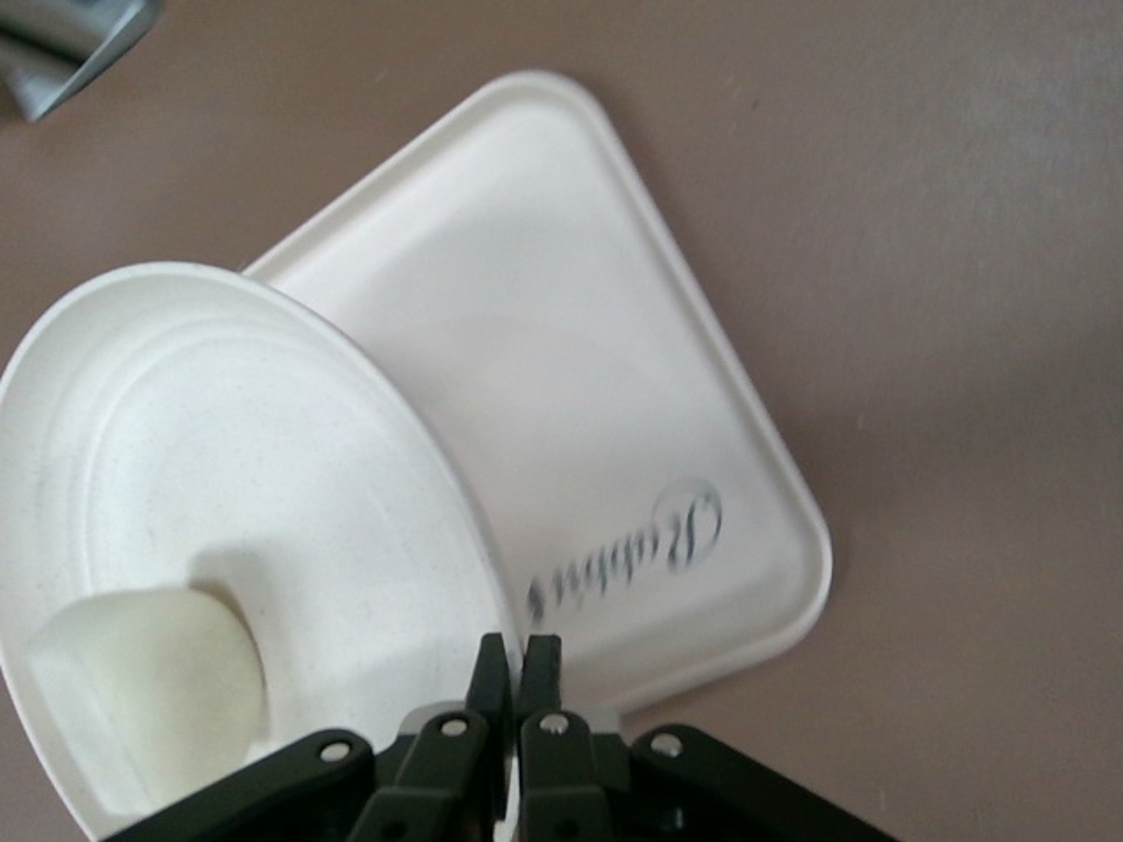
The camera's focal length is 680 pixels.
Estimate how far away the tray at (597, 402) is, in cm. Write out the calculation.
Physical span ≈ 22.9 cm
Edges: (396, 154), (771, 655)
Span in the image = √((771 − 396)² + (655 − 154)²) = 626 px
Distance = focal length × physical span / span in the image = 680 × 22.9 / 626 = 24.9 cm
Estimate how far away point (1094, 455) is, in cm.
20.6
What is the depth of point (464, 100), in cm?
25.4
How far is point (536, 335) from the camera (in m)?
0.252
